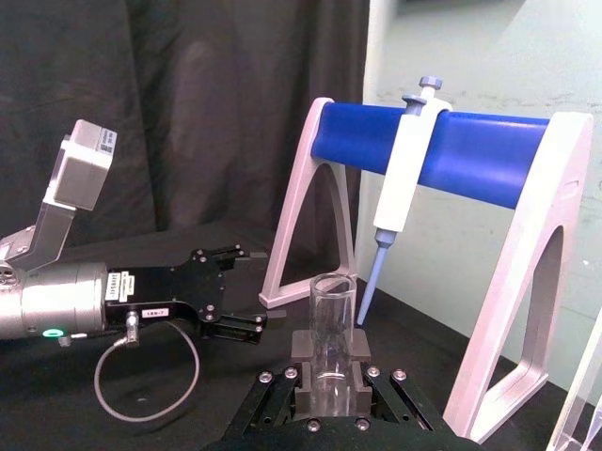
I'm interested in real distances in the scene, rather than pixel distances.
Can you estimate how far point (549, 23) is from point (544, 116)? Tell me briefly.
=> That's roughly 14.0 cm.
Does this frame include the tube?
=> Yes.
